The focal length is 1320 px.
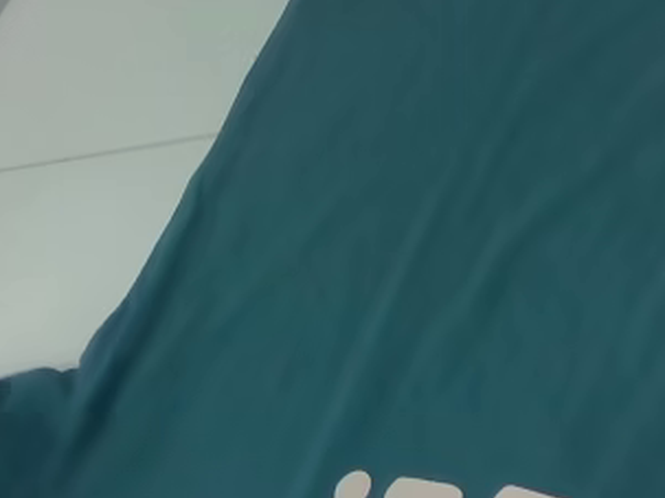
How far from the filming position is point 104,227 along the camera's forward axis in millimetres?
648

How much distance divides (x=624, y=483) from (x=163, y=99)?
395 millimetres

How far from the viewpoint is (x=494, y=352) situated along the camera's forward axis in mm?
424

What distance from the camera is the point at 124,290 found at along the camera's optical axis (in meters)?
0.60

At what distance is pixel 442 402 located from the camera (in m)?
0.42

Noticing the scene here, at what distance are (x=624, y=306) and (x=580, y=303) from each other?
0.63 inches

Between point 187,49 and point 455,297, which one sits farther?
point 187,49

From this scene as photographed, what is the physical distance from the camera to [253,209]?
1.853ft

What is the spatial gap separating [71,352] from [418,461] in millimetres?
232

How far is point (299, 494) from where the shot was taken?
0.44 m

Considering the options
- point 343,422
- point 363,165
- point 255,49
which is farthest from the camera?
point 255,49

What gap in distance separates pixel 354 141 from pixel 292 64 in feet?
0.28

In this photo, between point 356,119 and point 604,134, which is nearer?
point 604,134

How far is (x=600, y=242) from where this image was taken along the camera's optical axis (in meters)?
0.42

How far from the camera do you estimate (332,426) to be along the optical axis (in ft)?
1.48

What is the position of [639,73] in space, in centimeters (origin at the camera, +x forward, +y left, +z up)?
(45.9, -10.4, 6.0)

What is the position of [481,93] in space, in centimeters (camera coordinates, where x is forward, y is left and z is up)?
(51.0, -5.7, 6.0)

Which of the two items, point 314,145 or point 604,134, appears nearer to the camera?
point 604,134

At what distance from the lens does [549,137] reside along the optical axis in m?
0.47

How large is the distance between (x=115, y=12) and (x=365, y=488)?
1.532ft

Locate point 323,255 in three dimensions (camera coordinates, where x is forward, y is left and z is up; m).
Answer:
(0.513, 0.003, -0.003)

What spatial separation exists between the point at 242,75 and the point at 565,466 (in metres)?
0.33

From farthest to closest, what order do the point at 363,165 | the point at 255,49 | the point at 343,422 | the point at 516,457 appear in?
1. the point at 255,49
2. the point at 363,165
3. the point at 343,422
4. the point at 516,457
